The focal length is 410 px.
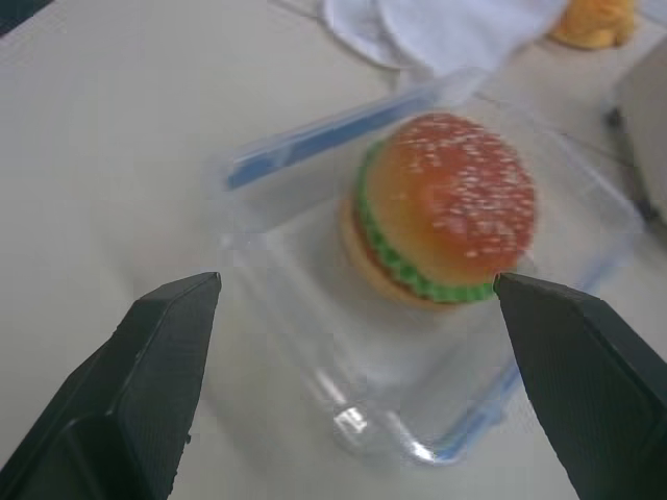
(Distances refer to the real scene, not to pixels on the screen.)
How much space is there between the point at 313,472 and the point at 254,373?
0.045 meters

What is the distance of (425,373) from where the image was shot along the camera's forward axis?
0.622 ft

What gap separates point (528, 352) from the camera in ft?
0.285

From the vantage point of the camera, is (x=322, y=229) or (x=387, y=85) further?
(x=387, y=85)

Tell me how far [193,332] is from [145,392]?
0.070 ft

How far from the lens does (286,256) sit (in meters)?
0.195

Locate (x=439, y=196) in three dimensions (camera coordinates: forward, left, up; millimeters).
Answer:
(177, -45, 24)

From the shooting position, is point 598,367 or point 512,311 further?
point 512,311

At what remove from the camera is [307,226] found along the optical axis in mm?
206

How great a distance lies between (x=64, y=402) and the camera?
0.057 m

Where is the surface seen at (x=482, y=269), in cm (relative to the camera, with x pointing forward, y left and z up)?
(17.8, -6.4, -0.8)

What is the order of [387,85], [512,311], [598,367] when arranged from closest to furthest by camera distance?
[598,367] < [512,311] < [387,85]

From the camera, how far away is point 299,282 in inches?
7.54

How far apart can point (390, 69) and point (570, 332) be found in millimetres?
260

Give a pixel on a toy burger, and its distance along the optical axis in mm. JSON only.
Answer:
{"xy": [443, 208], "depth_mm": 175}

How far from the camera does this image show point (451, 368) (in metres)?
0.193

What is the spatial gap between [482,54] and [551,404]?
0.308 metres

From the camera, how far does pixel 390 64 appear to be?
11.41 inches
